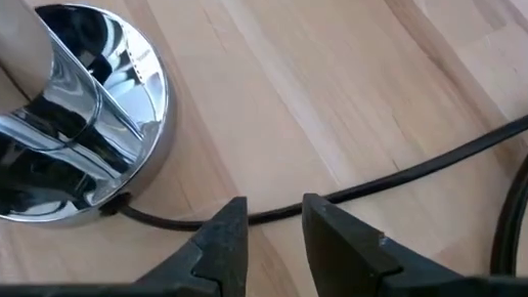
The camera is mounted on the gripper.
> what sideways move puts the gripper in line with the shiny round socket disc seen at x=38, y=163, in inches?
3.6 left
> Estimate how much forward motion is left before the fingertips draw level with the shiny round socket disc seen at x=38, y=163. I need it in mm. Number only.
24
